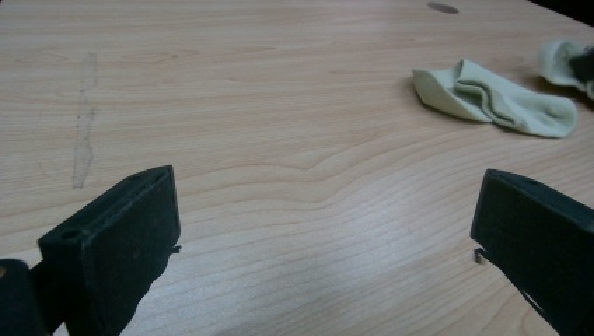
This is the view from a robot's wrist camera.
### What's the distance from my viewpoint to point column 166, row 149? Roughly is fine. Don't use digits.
eighteen centimetres

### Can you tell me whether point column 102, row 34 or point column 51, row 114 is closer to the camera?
point column 51, row 114

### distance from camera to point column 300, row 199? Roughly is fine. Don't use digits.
seventeen centimetres

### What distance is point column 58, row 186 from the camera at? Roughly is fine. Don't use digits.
fifteen centimetres

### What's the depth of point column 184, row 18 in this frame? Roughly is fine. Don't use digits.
thirty-three centimetres

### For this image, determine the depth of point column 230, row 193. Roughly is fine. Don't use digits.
seventeen centimetres

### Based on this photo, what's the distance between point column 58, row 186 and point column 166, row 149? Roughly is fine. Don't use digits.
six centimetres

